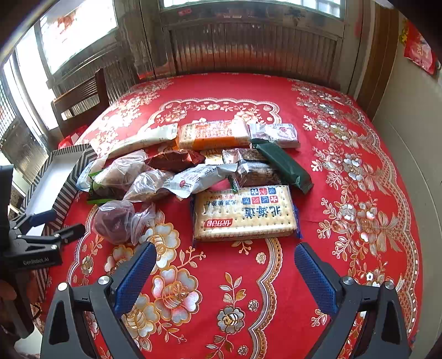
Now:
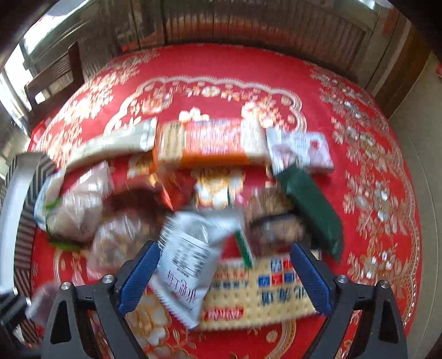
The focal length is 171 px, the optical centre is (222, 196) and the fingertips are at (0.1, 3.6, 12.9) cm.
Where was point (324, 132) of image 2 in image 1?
[294, 123]
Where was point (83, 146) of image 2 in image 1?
[122, 141]
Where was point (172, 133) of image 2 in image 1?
[188, 129]
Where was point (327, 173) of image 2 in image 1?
[295, 147]
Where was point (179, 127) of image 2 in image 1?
[192, 126]
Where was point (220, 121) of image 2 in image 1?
[218, 121]
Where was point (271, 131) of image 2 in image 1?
[253, 125]
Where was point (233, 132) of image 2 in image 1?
[227, 127]
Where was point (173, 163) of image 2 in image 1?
[189, 145]
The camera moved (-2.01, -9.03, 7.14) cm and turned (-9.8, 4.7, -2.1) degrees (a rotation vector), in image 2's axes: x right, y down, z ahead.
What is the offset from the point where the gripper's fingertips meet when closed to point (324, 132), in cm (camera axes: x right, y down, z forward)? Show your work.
Same point in image 1: (294, 123)
Lens distortion: significant, but it mostly cancels in the depth
With the camera's turn undone = (294, 123) rotated by (9.8, -4.7, 2.1) degrees = (287, 91)
Parallax in y = 91 - 132 = -41 px
Pixels from centre = 91 - 196 = -105 px
Depth = (focal length * move down - pixels from centre * move ahead) / parallax = (171 * (-9.03) - (-105) * 7.14) / (-41) = (-1544.13 - (-749.7)) / (-41) = -794.43 / (-41) = 19.4 cm
Right of the camera ≈ 14.1 cm
Down from the camera ≈ -8.8 cm
Offset = (right, down, depth) - fingertips = (14.1, -8.8, 19.4) - (0.1, 3.6, 12.9) = (14.0, -12.4, 6.5) cm
Would the fingertips close on that exact spot? no
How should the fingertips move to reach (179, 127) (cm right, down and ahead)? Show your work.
Same point in image 1: (192, 126)
Lens distortion: too large to triangulate
Depth ≈ 16.7 cm
Right of the camera ≈ -4.6 cm
Down from the camera ≈ -7.2 cm
Offset = (right, down, depth) - fingertips = (-4.6, -7.2, 16.7) - (0.1, 3.6, 12.9) = (-4.7, -10.8, 3.8) cm
Would the fingertips close on that exact spot? no
